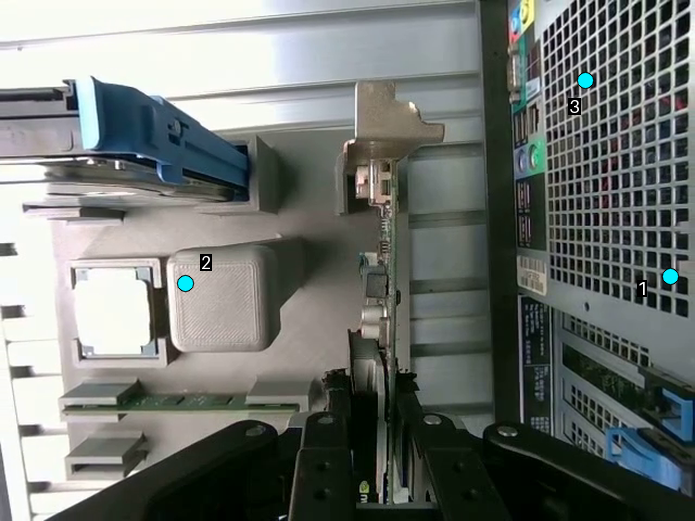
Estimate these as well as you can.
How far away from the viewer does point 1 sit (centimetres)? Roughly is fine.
12 cm
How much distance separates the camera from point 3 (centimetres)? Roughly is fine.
16 cm
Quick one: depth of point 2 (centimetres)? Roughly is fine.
12 cm
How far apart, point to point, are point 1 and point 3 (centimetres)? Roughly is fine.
8 cm
